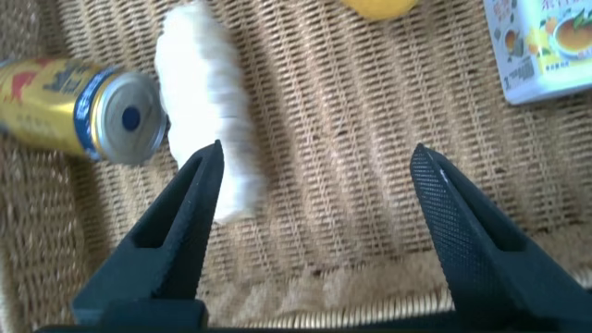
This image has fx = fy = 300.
Question: What's the straight distance from the point at x=426, y=201 over to the white carton seen at x=542, y=46? Use centimeters. Leave out the unit.
Answer: 12.2

Question: What's the z-distance of the point at x=438, y=24 from the camera? Use centimeters. Leave out the unit.
Answer: 20.6

Question: What's the distance to the white carton seen at x=542, y=46 from the camera position? Use centimeters. Leave out the unit.
Answer: 15.9

Question: is the point at x=426, y=201 closer than 5 cm to the camera
Answer: No

Question: How far is the point at x=241, y=109 from me, looking through this camera? Use centimeters. Leave out the unit.
Answer: 20.2

Question: I'd like the distance from the camera to the point at x=262, y=229. Use centimeters. Leave out the unit.
Answer: 22.6

Question: Tell me the distance from the viewpoint to the point at x=24, y=37. Use centimeters. Leave out the unit.
Answer: 24.1

Question: If I drew a straight line from the point at x=438, y=24 to the point at x=262, y=229, how long would it be? Use centimeters. Leave out the unit.
Answer: 19.2

